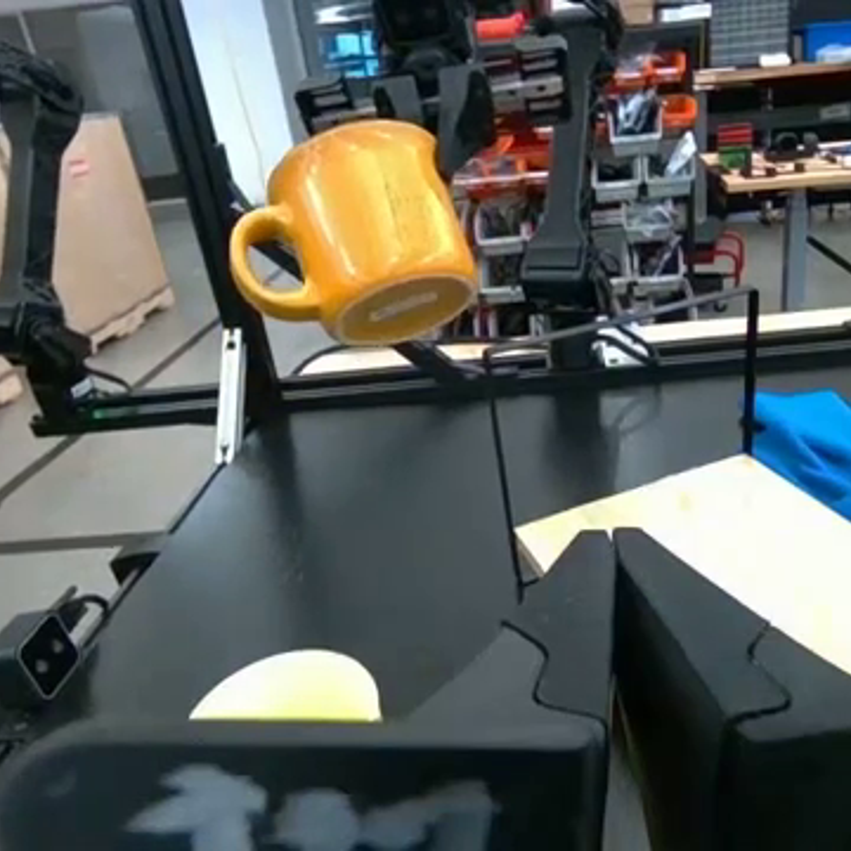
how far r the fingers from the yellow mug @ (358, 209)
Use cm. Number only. 35.5
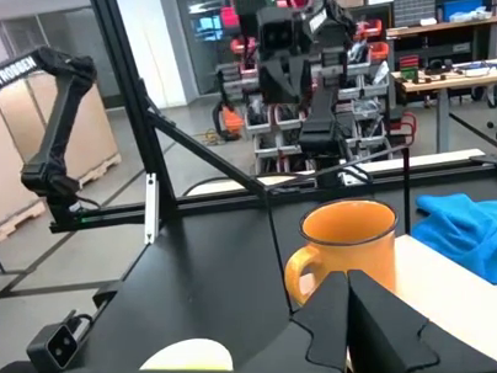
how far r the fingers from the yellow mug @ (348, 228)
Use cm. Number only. 36.5
